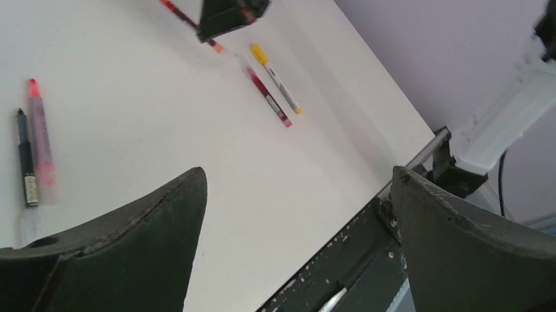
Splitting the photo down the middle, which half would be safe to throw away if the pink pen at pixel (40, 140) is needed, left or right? Right.
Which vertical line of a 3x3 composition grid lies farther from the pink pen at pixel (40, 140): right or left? Right.
